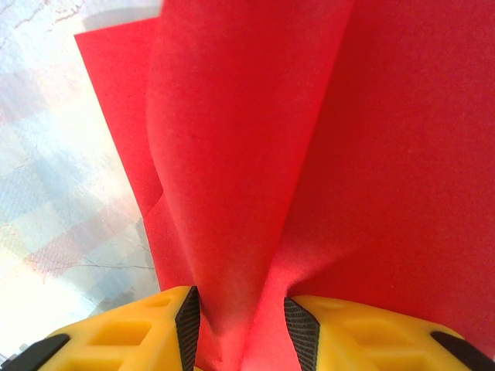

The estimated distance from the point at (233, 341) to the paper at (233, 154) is seven centimetres.
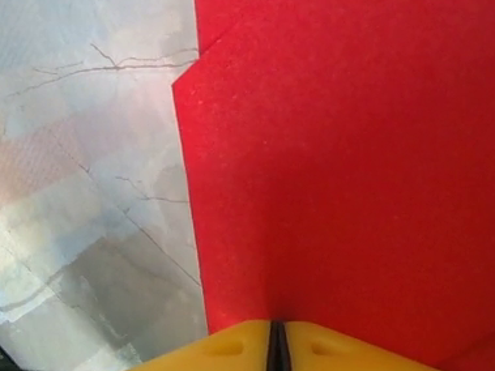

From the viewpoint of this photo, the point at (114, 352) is eighteen centimetres away.
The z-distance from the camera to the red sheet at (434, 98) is five centimetres.
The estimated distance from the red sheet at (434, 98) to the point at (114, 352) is sixteen centimetres.
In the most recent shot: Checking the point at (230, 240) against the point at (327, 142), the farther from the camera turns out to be the point at (230, 240).
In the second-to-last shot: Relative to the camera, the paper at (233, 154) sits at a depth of seven centimetres.
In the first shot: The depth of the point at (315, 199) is seven centimetres.
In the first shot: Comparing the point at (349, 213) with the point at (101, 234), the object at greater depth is the point at (101, 234).
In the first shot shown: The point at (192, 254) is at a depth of nine centimetres.
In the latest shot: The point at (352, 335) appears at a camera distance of eight centimetres.
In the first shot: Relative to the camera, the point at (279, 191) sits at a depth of seven centimetres.
